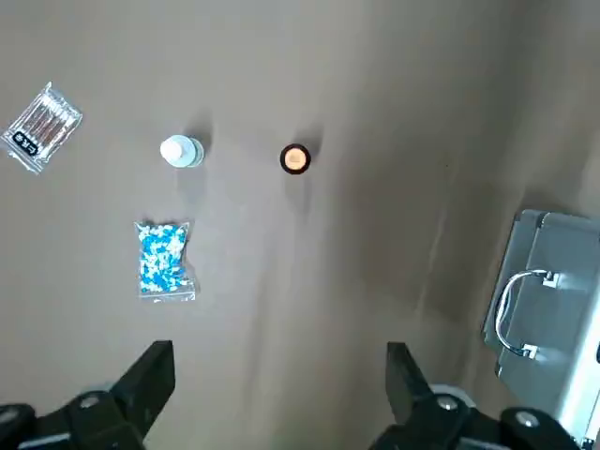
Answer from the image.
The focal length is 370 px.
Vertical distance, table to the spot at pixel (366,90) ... 0.0 centimeters
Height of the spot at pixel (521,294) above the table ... 13.2 centimeters
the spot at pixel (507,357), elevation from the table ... 14.3 centimeters
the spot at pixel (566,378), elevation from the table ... 25.4 centimeters
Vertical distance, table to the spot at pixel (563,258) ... 18.6 centimeters
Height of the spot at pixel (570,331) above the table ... 23.8 centimeters
